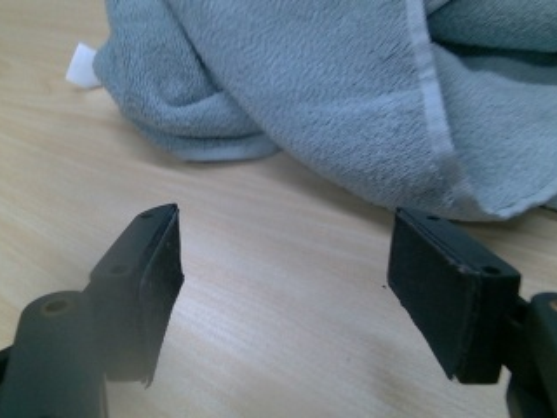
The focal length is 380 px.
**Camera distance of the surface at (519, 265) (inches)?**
Its depth is about 5.9 inches.

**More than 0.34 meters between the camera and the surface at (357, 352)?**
no

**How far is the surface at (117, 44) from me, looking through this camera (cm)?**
It's about 19.9 centimeters away.

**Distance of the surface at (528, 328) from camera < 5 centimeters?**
no

